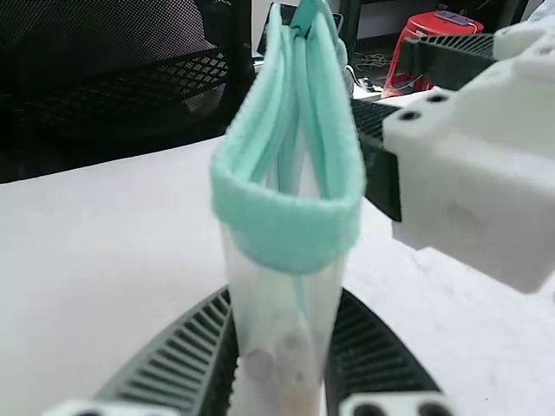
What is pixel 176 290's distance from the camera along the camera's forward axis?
0.933 ft

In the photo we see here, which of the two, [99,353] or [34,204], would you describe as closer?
[99,353]

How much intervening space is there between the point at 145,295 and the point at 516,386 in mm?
244

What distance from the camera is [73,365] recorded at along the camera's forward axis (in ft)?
0.83

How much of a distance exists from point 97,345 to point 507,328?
0.872ft

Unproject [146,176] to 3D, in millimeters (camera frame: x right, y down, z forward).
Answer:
(-125, -31, 369)

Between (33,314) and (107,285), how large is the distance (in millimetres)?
53

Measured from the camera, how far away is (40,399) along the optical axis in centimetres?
23.9

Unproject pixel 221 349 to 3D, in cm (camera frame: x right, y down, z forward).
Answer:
(-1.4, 3.5, 9.9)

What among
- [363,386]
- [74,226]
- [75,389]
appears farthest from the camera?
[74,226]

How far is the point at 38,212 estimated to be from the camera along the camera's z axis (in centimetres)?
34.7

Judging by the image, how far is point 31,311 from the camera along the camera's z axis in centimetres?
28.2

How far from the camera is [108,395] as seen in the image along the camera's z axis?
0.08 m

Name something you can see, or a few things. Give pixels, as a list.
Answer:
- clear pouch (281, 347)

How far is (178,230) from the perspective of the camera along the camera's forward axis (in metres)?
0.32

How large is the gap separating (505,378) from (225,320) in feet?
0.66

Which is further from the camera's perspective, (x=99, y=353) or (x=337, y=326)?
(x=99, y=353)

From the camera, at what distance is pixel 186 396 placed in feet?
0.27
